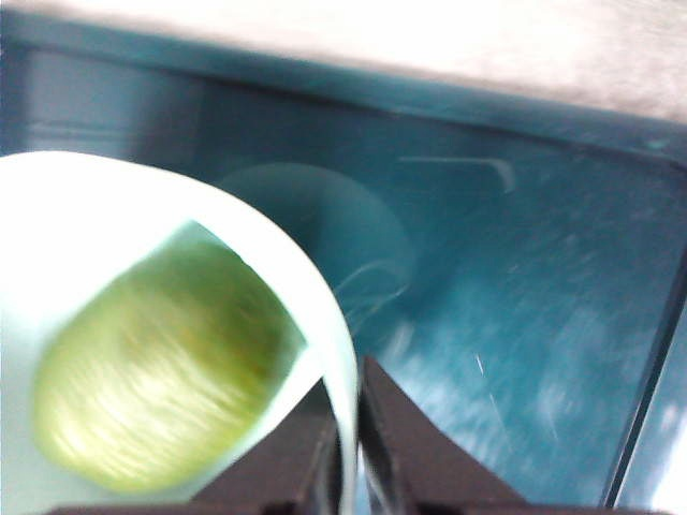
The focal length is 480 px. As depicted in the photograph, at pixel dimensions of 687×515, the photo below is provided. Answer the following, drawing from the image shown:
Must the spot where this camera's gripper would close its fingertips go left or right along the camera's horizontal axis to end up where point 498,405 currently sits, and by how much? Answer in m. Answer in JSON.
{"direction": "right", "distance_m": 0.046}

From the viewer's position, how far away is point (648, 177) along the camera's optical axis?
0.449 feet

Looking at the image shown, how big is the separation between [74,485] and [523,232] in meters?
0.14

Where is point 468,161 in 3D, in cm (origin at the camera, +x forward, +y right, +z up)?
(14.6, 3.5, 2.9)

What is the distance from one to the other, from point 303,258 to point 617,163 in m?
0.10

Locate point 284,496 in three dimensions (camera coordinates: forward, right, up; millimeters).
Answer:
(67, -9, -33)

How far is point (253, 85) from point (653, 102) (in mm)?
118

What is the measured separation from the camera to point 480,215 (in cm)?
14.8

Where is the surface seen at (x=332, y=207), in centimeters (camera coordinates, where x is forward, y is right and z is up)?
(15.7, -0.6, 1.6)

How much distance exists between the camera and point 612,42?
138mm

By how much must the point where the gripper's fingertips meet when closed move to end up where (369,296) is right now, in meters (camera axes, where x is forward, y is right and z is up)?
(0.036, 0.005, 0.016)

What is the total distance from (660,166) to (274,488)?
0.13 metres

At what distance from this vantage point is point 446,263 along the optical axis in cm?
15.2

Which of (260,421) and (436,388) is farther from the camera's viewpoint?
(436,388)

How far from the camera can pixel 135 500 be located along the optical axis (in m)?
0.13

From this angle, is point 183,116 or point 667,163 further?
point 183,116

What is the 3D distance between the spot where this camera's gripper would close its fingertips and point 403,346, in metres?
0.04

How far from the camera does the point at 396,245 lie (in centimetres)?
15.4

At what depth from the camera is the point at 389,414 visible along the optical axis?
9.0 cm

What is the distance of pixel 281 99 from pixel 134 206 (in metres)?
0.06

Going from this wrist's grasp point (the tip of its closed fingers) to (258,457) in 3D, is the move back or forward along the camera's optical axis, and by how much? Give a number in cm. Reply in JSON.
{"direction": "back", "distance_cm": 4.6}

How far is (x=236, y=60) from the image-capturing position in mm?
153

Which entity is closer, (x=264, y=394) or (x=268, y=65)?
(x=264, y=394)

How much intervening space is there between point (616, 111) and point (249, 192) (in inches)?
4.43

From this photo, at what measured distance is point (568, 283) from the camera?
0.478 ft
